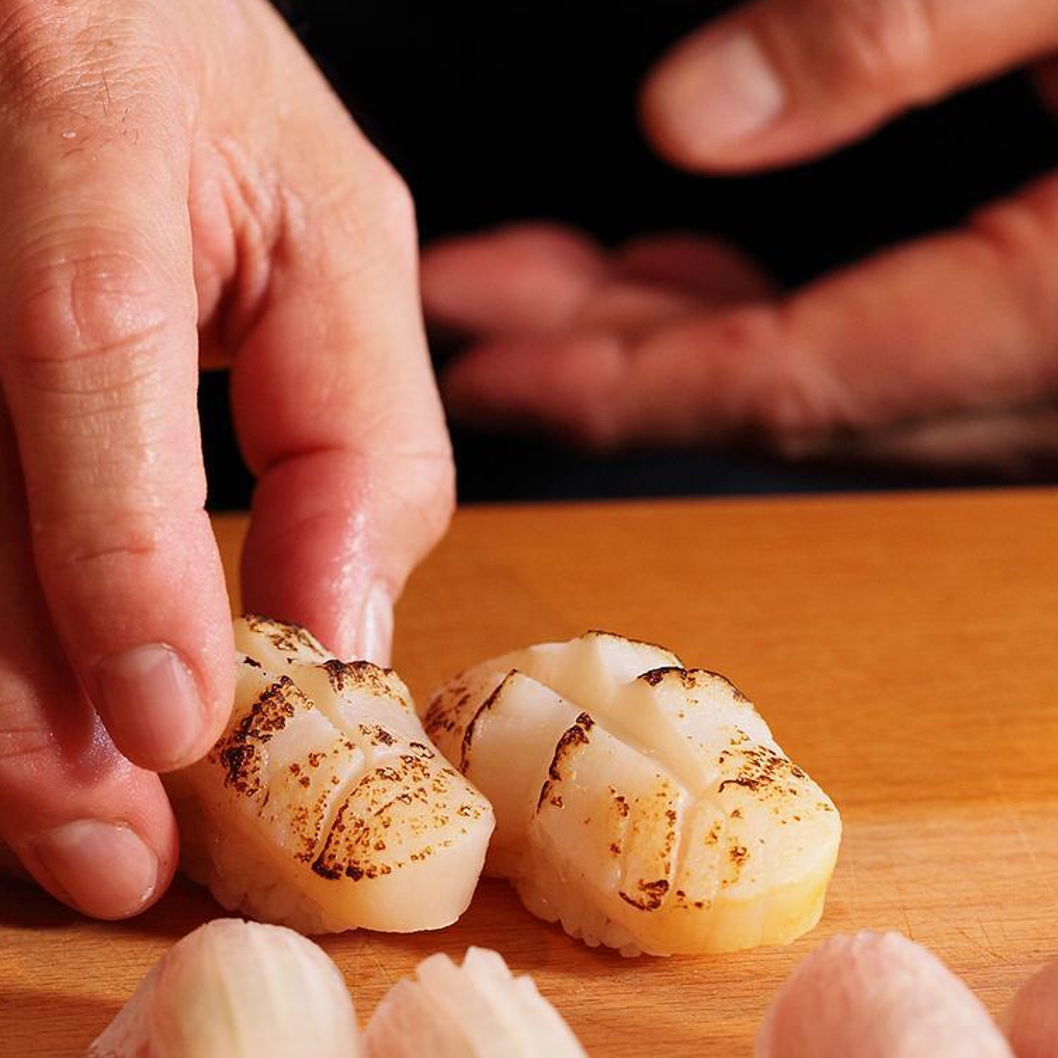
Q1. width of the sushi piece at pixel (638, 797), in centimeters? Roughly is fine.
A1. 3 centimeters

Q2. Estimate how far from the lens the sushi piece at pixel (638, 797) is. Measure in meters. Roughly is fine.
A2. 0.29 meters

